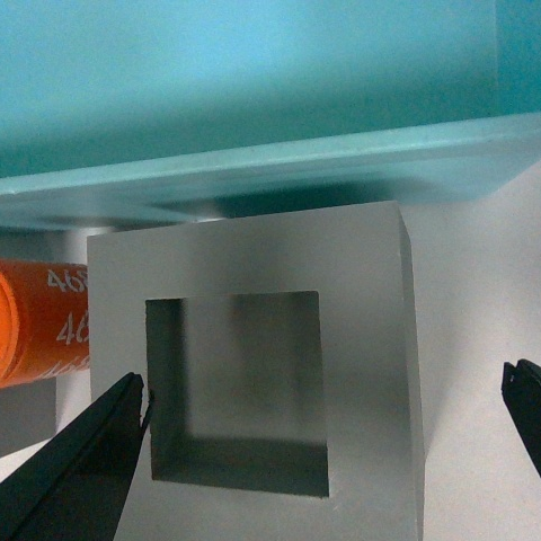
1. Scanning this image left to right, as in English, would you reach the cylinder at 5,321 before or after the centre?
before
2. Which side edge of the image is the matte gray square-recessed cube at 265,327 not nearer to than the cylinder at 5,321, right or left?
left
